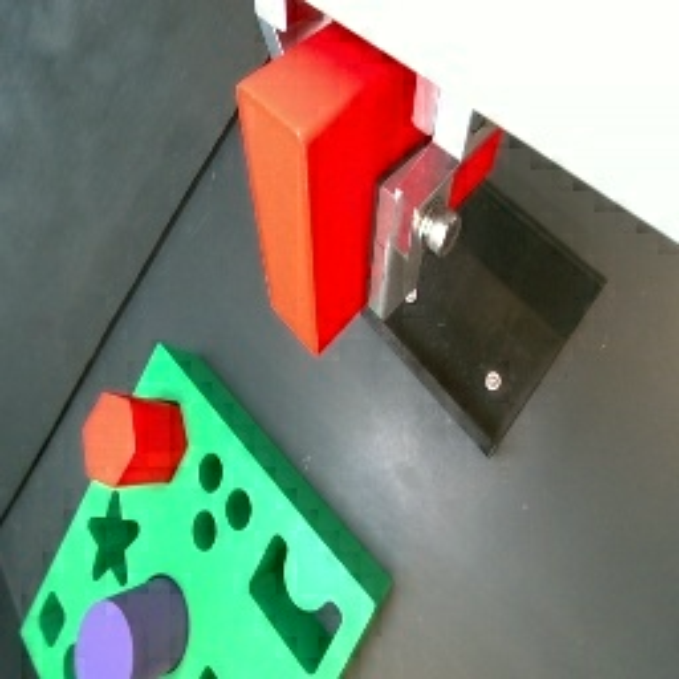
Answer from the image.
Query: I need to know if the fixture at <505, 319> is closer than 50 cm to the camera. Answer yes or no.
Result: Yes
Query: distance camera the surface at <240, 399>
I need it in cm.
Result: 36.7 cm
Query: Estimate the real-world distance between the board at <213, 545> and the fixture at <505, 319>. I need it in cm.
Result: 24.1 cm
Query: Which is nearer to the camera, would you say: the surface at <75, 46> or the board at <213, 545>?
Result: The board at <213, 545>
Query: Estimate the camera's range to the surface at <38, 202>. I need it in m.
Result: 0.378 m
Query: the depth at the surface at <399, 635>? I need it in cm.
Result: 29.4 cm
